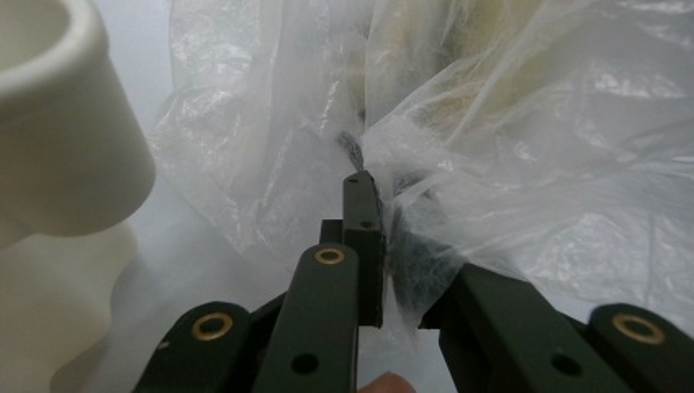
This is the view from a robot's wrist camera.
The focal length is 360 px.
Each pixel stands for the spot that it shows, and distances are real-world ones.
Distance of the point at <457, 290> relative to the point at <67, 369>?
Answer:
9.7 centimeters
Taking depth into account, what's the distance between the point at <148, 25> and the point at <529, 243>?
Answer:
17.6 centimeters
The point at <457, 290>: more than 11 centimeters from the lens or not?
Answer:
No
closer to camera: the point at <148, 25> or the point at <529, 243>?
Answer:
The point at <529, 243>
Straight-line distance, the point at <225, 225> to the point at <457, 218>?
Answer:
6.7 centimeters
How far is the point at <225, 225> from where the picture was taken?
Answer:
10.6 centimeters
